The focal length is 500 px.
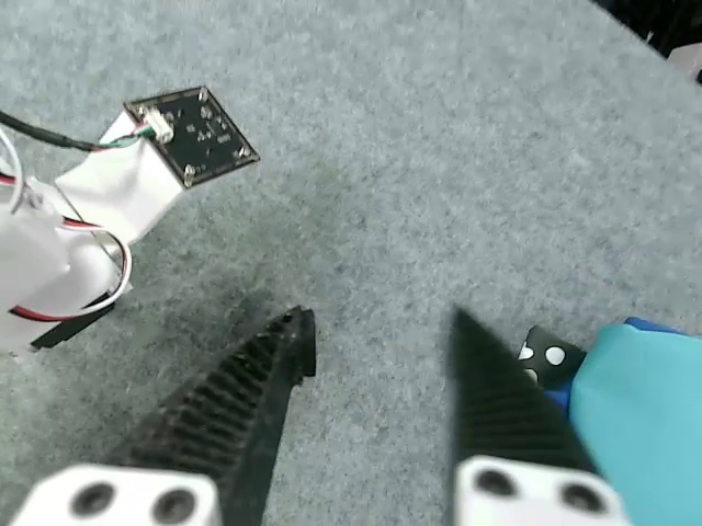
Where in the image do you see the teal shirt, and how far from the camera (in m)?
(648,415), 0.234 m

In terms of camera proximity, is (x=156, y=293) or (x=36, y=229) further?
(x=156, y=293)

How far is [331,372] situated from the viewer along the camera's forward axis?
0.282 meters

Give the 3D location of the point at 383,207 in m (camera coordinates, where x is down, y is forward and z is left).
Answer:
(-0.030, 0.303, -0.024)

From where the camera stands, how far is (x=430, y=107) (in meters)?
0.319

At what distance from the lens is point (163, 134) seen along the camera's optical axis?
0.583ft

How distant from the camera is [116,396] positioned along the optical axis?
263 mm

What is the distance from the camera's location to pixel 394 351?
0.290 metres

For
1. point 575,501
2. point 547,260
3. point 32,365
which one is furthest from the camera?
point 547,260

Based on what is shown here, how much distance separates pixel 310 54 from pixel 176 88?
0.278ft

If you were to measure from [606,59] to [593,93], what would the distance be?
1.11 inches

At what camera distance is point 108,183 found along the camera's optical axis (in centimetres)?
18.6

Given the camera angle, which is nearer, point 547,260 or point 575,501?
point 575,501

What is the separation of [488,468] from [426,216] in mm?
237

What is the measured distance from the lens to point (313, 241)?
29.3 cm

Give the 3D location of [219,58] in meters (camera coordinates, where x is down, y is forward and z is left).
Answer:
(-0.120, 0.302, 0.075)

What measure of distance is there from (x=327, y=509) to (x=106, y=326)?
0.154 metres

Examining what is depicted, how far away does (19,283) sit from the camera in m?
0.147
